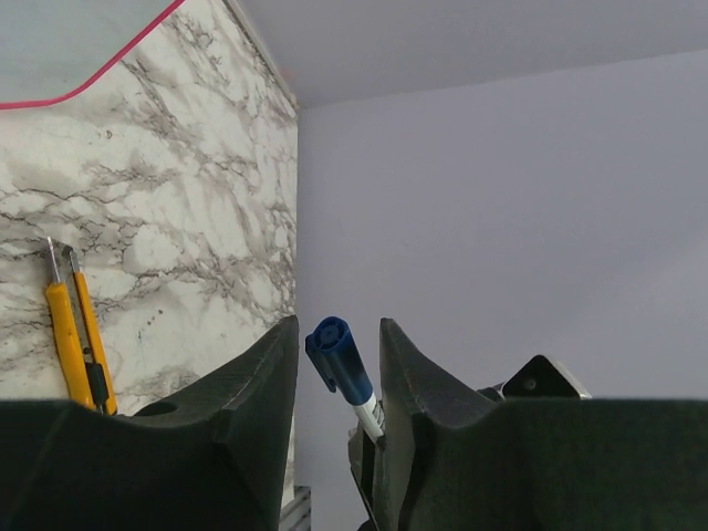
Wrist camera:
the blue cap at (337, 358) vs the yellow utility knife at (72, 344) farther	the yellow utility knife
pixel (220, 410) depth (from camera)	71mm
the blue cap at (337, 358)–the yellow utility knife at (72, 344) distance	263mm
